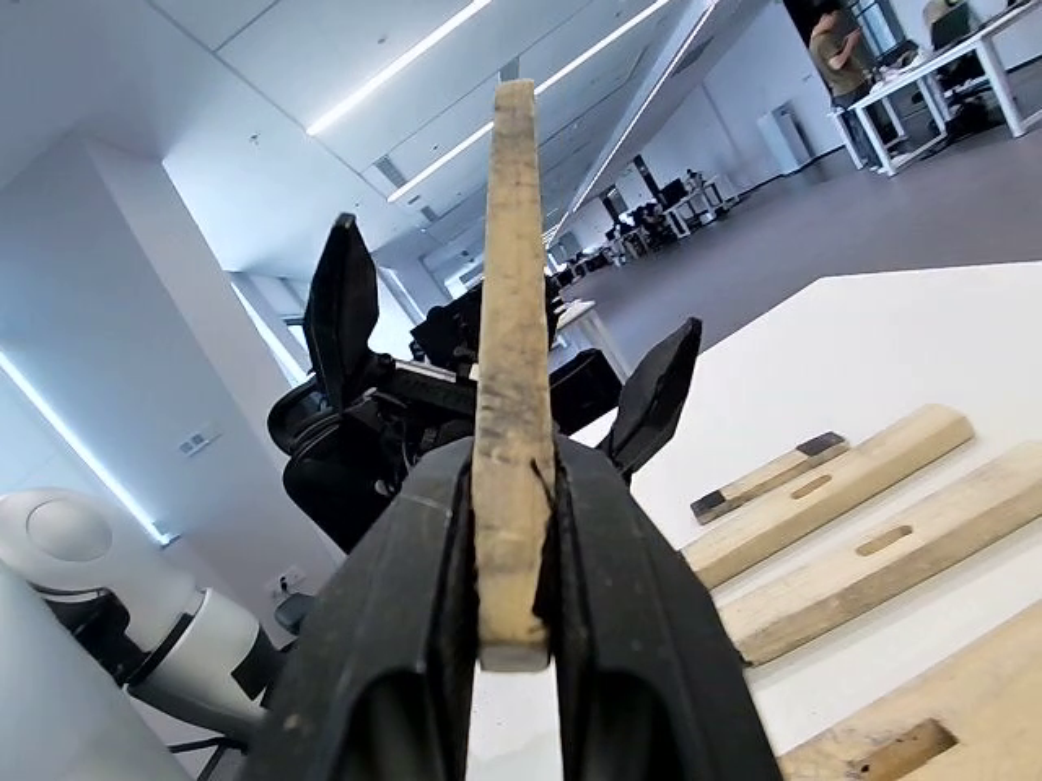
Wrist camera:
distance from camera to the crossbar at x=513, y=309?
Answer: 96 millimetres
